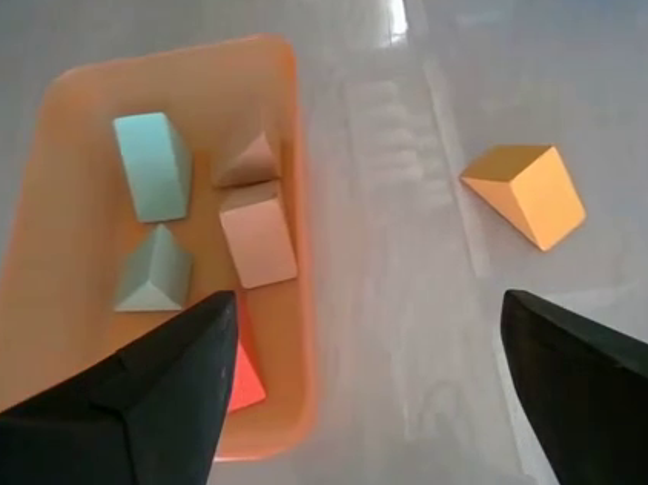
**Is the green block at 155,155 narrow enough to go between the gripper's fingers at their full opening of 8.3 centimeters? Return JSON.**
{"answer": true}

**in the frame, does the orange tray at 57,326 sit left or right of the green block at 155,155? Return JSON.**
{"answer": "left"}

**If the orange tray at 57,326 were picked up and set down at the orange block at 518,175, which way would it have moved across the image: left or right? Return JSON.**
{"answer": "right"}

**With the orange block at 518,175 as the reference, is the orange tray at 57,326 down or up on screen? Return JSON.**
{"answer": "down"}

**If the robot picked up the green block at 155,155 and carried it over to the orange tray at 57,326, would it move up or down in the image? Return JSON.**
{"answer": "down"}

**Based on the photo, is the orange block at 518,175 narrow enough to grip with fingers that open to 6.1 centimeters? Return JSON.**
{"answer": true}

